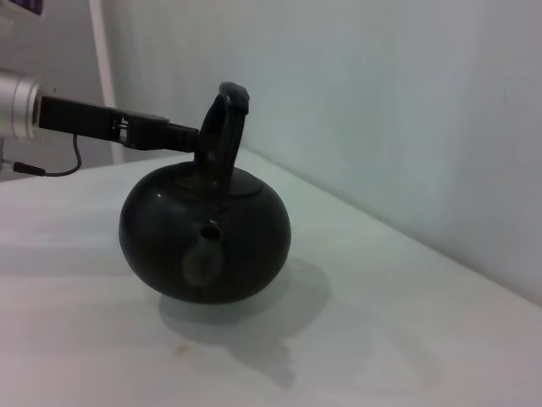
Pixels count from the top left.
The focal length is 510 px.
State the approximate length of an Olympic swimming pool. An Olympic swimming pool is 50 metres long.
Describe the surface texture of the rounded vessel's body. Smooth and slightly shiny
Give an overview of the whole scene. A black, rounded teapot with an upright handle is in front of a pale wall, over a white surface. A black gripper attached to a light-coloured arm reaches in from the left to the handle. The teapot casts a soft shadow on the surface.
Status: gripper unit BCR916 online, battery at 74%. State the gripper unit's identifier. The gripper unit's identifier is BCR916.
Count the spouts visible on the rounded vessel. There is one spout visible.
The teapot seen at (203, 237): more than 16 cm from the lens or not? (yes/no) Yes.
